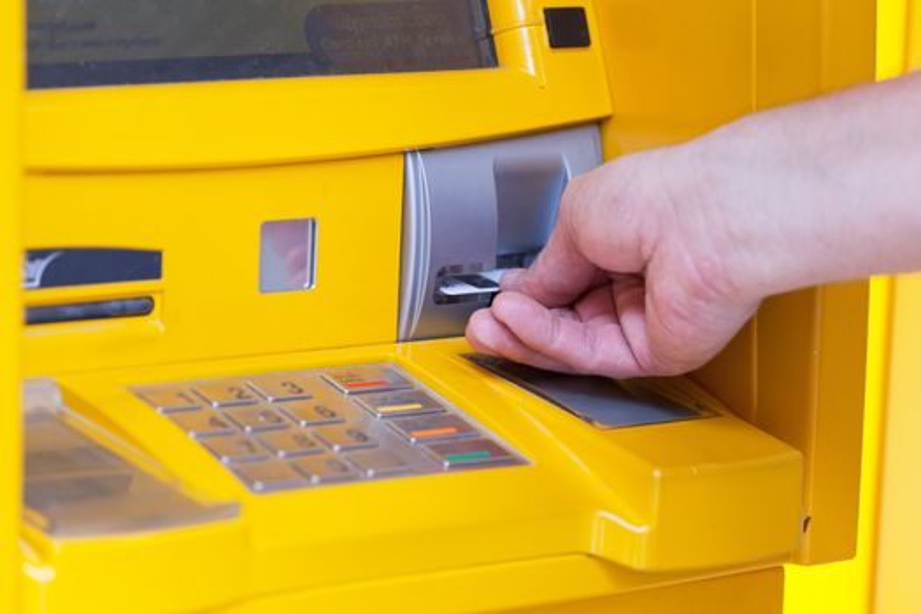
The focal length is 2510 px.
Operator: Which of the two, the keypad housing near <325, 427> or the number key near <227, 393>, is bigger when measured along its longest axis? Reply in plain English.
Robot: Looks like the keypad housing.
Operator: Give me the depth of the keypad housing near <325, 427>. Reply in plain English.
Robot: 34.6 inches from the camera.
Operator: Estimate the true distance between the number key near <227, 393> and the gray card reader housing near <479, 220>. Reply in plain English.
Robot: Around 5.1 inches, point to point.
